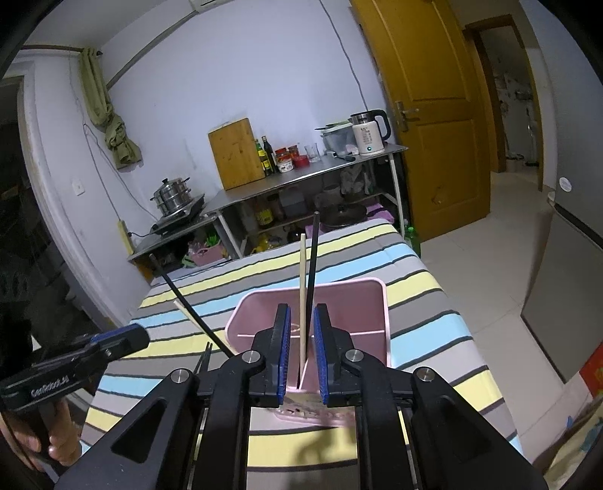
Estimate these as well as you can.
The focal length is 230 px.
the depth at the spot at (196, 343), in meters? ~0.398 m
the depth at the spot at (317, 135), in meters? ~1.448 m
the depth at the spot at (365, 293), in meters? ~0.211 m
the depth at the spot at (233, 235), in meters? ~1.318 m
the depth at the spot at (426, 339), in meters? ~0.259 m
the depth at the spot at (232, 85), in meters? ~1.232 m
